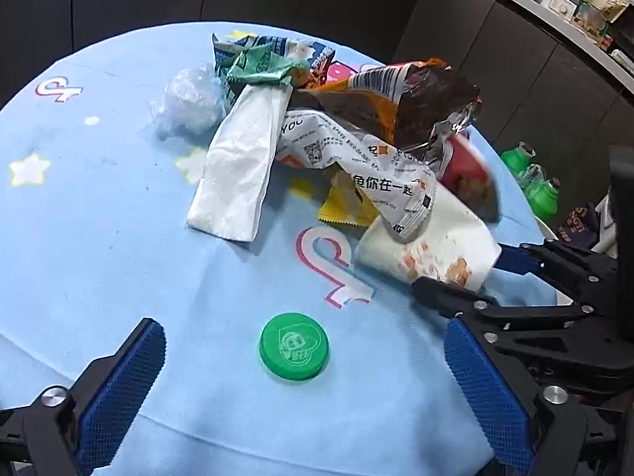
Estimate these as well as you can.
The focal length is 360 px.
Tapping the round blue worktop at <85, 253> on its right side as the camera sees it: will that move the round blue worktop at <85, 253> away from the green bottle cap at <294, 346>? yes
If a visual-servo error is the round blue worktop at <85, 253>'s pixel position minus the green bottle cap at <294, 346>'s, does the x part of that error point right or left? left
